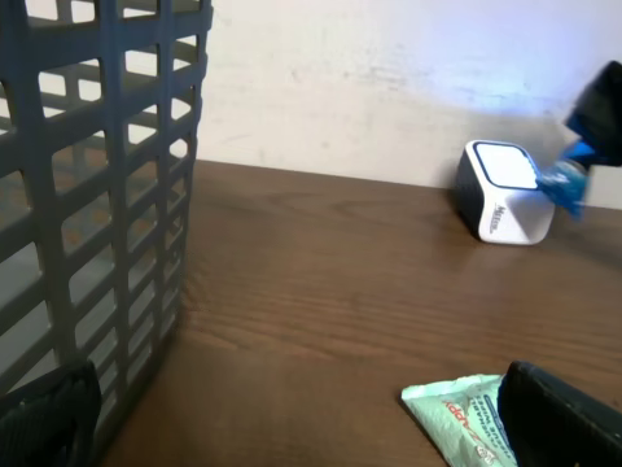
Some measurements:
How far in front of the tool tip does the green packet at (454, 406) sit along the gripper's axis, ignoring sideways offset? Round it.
About 5 in.
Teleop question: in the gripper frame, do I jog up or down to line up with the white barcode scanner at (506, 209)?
Down.
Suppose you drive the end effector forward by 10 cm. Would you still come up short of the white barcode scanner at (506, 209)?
Yes.
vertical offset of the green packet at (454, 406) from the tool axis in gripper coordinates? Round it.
Down by 6 in.
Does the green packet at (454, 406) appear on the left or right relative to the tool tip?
Right.
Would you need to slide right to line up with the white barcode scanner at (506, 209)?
Yes.
